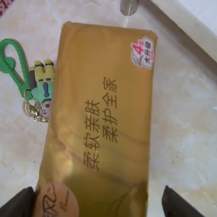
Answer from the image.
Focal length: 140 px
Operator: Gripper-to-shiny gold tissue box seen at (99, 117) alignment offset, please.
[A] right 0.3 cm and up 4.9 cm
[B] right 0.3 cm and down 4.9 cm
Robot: A
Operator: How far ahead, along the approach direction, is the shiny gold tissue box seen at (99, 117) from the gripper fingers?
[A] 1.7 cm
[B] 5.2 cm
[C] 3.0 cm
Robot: A
